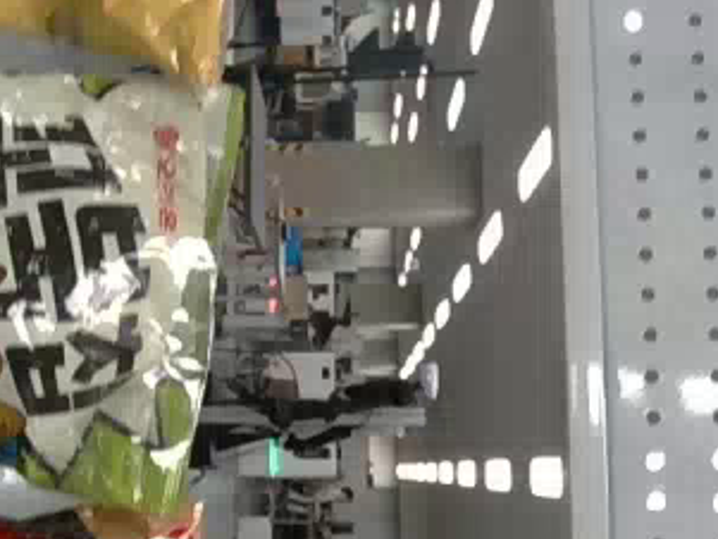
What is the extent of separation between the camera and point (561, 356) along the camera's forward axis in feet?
1.243

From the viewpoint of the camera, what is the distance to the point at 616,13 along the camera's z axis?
1.310ft

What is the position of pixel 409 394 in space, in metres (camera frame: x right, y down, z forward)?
(0.224, 0.581, 4.349)

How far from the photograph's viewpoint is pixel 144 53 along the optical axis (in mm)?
359

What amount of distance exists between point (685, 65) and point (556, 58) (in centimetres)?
5.2

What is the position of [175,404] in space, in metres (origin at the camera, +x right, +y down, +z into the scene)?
(-0.069, 0.051, 0.347)

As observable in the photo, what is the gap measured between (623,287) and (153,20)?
0.687 ft

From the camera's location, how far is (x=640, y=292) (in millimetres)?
380

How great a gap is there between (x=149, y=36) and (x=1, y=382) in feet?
0.465

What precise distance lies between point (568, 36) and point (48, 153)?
0.213 meters

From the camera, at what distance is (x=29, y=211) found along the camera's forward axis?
1.082 feet

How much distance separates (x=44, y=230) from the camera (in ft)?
1.087

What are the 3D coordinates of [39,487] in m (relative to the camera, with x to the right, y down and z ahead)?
(-0.117, 0.080, 0.331)

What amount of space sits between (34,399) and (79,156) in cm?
9.2

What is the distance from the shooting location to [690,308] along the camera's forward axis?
37.9cm

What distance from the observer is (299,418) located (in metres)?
4.521

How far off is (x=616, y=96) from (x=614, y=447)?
0.141 m

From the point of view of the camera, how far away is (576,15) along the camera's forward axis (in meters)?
0.398
